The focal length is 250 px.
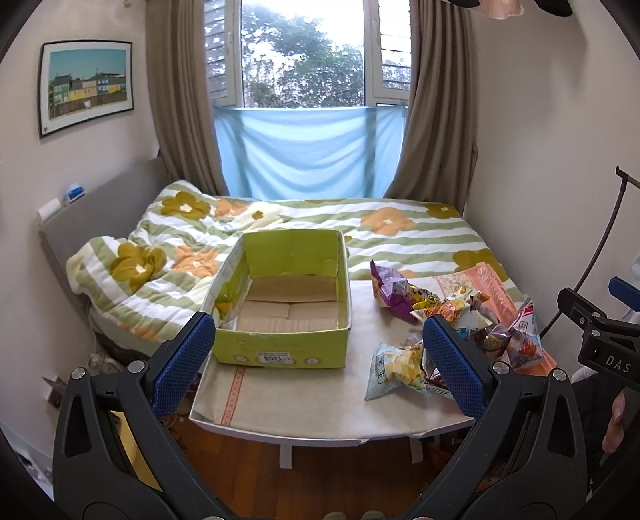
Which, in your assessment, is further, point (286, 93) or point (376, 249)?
point (286, 93)

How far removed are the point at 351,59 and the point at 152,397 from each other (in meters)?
1.71

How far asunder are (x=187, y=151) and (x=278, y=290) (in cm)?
117.3

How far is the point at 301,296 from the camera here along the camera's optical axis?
1.803ft

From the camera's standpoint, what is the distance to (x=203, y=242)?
1.05 meters

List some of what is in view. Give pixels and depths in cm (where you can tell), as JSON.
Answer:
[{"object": "pale blue chip bag", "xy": [397, 369], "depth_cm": 32.6}, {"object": "small white table", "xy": [296, 404], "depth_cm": 34.0}, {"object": "empty green cardboard box", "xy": [279, 352], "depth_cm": 35.7}, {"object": "flowered striped duvet", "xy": [320, 228]}]

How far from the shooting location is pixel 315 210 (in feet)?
4.33

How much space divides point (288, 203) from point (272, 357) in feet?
3.56

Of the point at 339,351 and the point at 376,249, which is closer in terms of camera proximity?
the point at 339,351

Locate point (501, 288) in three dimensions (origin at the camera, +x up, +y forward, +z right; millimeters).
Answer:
(-105, 498, 462)

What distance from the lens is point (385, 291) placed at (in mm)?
471

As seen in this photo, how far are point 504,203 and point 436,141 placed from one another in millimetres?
583

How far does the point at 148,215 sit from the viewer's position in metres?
1.03

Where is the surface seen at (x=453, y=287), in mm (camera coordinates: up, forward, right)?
(-106, 567, 348)

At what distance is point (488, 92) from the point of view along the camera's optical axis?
2.985 feet

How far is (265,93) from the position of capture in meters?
1.32

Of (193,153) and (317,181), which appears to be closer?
(193,153)

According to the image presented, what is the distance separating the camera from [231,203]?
1.38 metres
